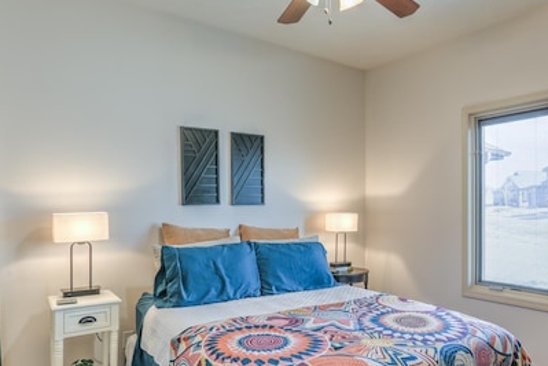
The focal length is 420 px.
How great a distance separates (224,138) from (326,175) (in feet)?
3.84

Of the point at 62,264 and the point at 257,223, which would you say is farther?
the point at 257,223

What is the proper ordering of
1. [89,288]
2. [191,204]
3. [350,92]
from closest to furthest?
[89,288], [191,204], [350,92]

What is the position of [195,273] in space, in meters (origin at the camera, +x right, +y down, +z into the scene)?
(-0.51, 0.60, 2.87)

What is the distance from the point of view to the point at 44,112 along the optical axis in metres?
3.09

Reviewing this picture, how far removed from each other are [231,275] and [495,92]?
101 inches

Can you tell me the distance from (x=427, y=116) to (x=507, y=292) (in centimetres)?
174

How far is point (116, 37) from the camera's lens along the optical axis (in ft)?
11.0

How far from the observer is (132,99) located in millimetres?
3388

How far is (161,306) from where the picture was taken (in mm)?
2772

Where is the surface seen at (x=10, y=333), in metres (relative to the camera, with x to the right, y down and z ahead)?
(-1.68, 0.98, 2.93)

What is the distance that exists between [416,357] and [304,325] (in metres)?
0.65

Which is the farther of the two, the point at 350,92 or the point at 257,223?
the point at 350,92

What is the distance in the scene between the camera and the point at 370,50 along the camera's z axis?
4.05m

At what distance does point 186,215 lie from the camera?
11.7 feet

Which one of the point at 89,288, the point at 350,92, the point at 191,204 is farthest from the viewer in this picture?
the point at 350,92

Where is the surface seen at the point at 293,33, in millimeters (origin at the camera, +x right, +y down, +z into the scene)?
(185, -1302, 3770)

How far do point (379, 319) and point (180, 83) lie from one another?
243cm

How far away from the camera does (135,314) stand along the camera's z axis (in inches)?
128

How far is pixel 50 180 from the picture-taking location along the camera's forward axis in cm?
308

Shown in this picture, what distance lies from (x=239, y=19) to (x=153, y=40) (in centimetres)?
69

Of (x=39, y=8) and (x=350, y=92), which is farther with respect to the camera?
(x=350, y=92)

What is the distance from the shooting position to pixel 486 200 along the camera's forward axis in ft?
11.6
